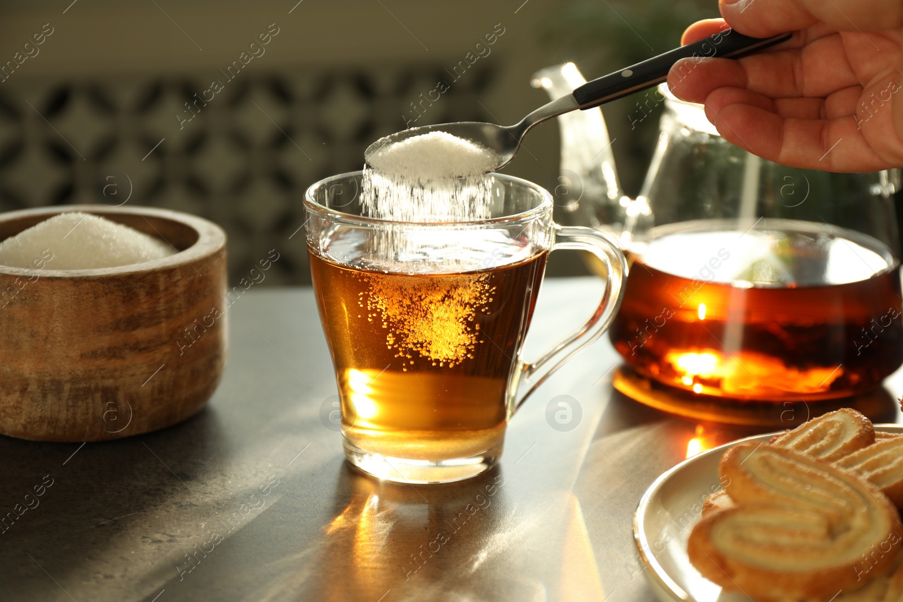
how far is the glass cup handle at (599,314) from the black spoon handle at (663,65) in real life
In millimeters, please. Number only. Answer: 86
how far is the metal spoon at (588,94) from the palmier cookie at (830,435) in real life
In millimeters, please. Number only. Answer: 134
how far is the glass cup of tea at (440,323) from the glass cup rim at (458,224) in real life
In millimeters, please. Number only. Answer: 36
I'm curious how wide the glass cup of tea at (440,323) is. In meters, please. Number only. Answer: 0.083
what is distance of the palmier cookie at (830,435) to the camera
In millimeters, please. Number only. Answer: 433
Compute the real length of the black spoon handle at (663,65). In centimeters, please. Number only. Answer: 7.5
